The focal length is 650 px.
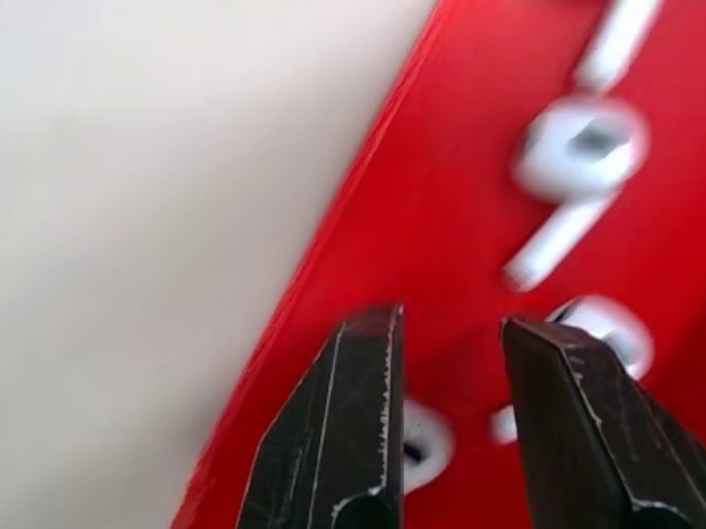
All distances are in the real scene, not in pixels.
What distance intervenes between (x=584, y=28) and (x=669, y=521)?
74 mm

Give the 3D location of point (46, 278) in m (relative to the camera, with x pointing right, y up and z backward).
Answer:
(-0.051, -0.002, -0.113)

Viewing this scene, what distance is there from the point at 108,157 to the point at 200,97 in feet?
0.059

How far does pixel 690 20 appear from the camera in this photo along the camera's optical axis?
100mm

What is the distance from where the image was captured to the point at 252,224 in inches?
4.32

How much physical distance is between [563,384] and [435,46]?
0.186 ft

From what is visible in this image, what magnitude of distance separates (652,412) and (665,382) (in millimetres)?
53

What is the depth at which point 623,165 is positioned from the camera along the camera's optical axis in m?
0.095

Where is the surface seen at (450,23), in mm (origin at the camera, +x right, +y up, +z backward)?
(15, 37, -100)

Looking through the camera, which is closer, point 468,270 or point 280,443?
point 280,443

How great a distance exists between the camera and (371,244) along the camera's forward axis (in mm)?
109

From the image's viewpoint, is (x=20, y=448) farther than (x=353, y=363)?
Yes

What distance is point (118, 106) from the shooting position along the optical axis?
10.6 centimetres

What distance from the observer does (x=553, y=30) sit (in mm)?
100

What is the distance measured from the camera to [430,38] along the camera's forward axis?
101 millimetres

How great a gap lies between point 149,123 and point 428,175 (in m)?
0.045

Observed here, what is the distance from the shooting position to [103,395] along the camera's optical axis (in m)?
0.118

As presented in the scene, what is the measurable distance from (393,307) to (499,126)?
0.034m

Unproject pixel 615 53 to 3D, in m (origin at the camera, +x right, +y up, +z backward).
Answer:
(0.040, 0.032, -0.096)

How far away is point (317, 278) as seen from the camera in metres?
0.110
